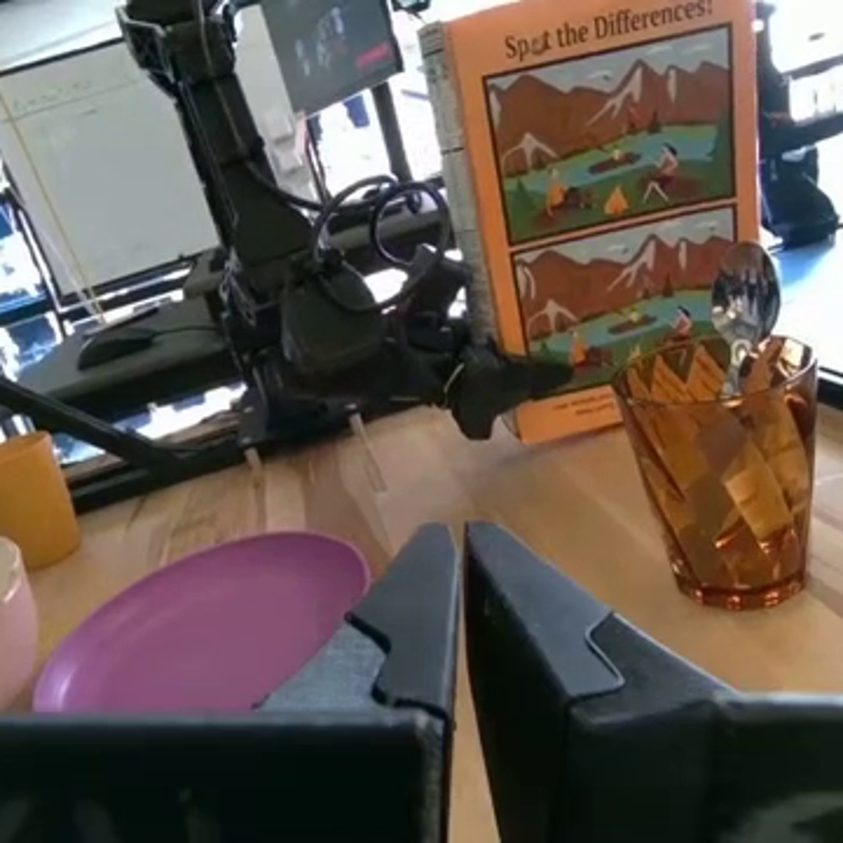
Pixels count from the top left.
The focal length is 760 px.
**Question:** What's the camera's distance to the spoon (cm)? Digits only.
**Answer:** 35.7

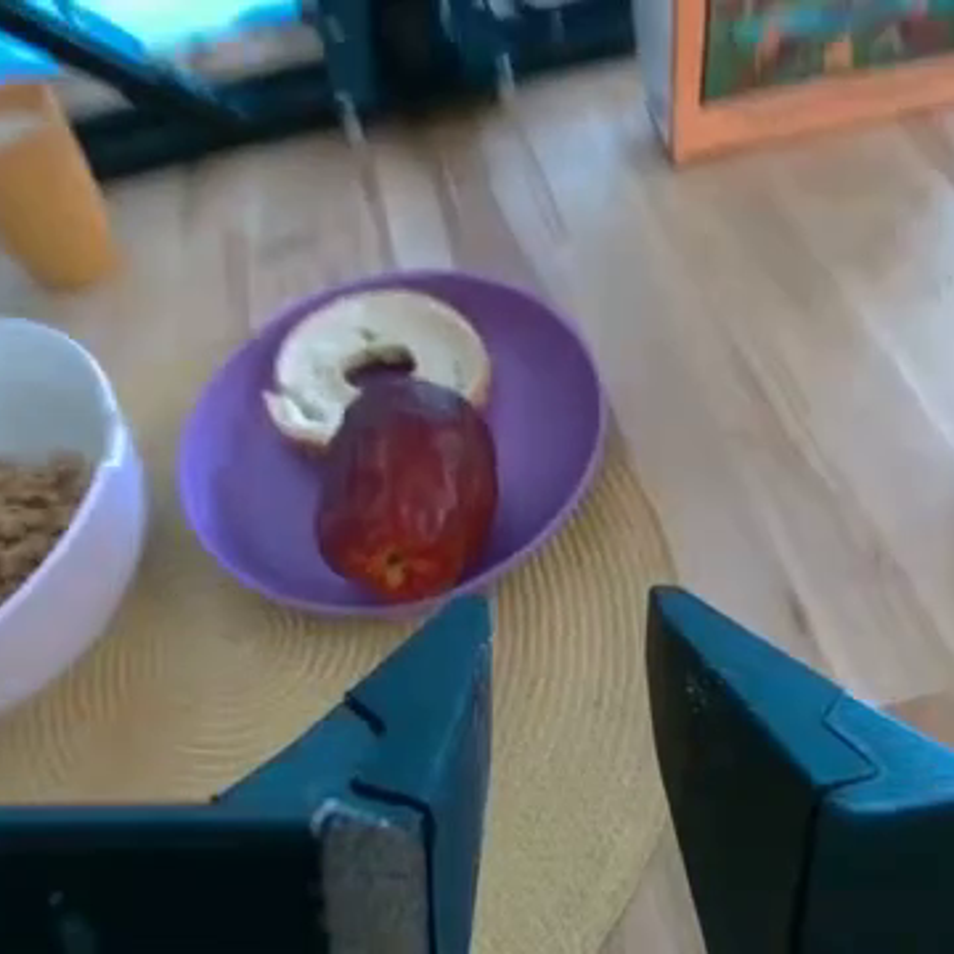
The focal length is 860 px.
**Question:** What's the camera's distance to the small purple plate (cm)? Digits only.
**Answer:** 40.2

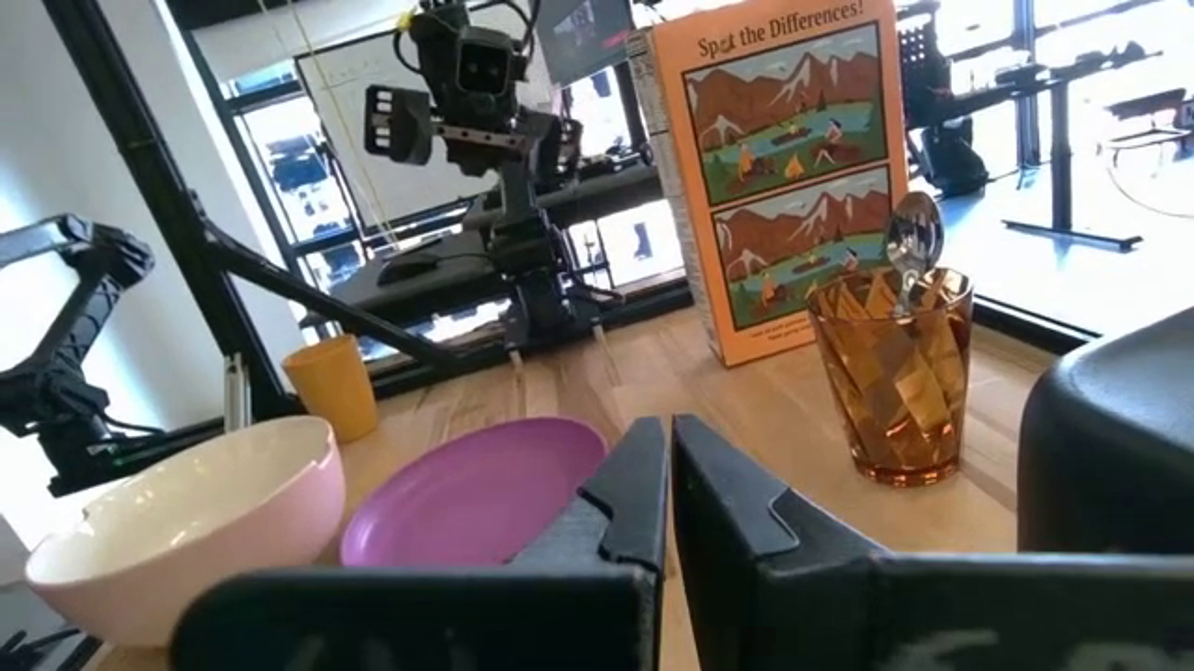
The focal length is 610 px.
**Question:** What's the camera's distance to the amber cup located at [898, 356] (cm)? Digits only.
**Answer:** 32.1

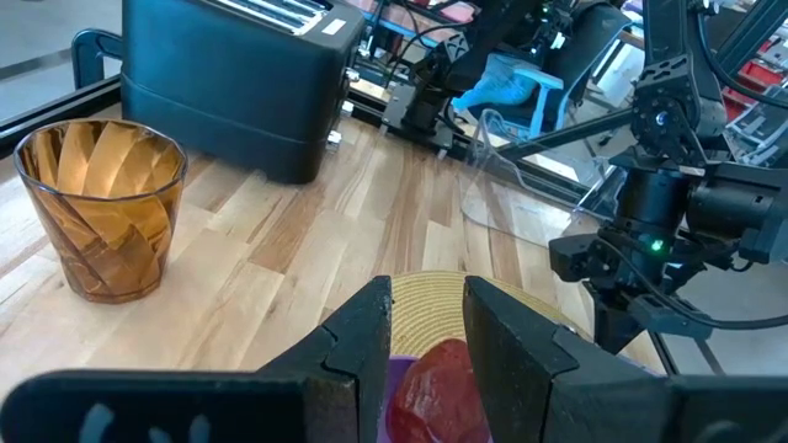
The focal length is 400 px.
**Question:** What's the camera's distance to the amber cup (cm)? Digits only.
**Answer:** 29.2

